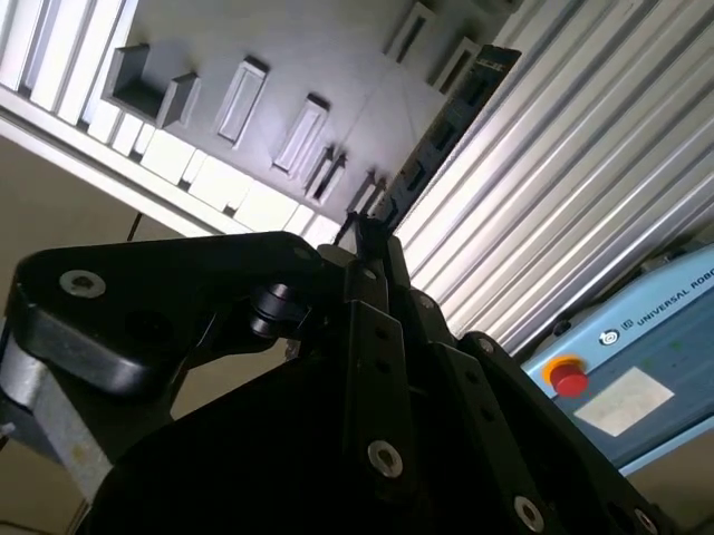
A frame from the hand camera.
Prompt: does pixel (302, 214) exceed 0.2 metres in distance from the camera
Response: Yes.

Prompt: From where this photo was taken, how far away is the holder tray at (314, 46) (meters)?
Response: 0.289

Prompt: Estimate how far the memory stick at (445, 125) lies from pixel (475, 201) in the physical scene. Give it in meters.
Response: 0.210

